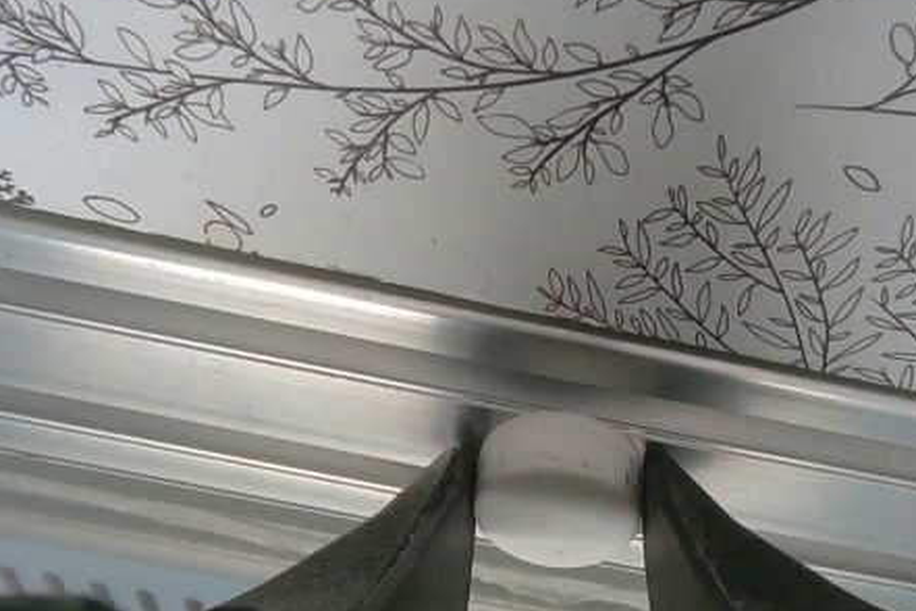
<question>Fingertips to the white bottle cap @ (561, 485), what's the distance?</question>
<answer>0.4 in</answer>
